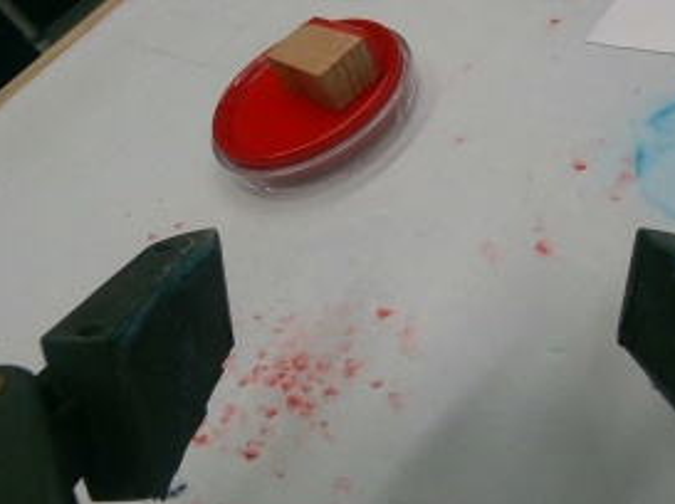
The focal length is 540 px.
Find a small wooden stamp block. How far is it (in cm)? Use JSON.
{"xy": [322, 63], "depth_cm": 17.0}
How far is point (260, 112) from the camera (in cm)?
19.7
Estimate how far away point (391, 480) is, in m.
0.120
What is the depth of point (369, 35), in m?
0.194
